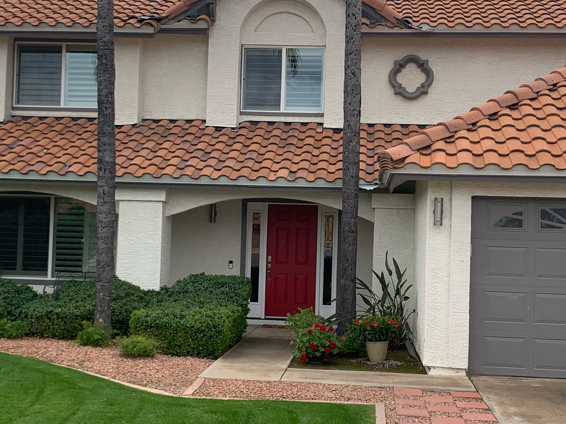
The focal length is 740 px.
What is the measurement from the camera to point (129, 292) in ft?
41.3

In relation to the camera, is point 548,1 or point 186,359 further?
point 548,1

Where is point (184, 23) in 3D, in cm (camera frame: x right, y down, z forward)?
(-193, -371, 1467)

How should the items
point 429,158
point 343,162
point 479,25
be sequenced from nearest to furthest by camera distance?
point 429,158
point 343,162
point 479,25

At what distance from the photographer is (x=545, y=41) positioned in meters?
14.2

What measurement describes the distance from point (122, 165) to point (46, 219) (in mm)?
2682

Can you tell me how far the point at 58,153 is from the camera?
1377cm

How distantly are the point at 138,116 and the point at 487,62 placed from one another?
6983 millimetres

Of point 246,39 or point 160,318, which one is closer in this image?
point 160,318

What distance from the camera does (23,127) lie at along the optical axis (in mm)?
14891

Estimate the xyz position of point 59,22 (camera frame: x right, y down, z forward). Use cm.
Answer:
(-434, -369, 1459)

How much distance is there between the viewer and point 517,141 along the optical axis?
33.4ft

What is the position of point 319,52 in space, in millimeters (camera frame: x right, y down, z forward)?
(732, -3189, 14880)

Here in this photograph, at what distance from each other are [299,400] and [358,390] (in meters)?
0.98

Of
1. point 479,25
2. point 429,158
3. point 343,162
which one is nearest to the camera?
point 429,158

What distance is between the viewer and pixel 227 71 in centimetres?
1474

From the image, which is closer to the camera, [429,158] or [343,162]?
[429,158]

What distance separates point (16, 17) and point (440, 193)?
31.1 ft

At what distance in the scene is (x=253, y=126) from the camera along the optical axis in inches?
581

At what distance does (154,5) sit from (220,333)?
306 inches

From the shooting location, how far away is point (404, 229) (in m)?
12.9

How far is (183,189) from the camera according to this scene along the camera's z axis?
43.6 feet

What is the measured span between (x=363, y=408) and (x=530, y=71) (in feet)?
28.5
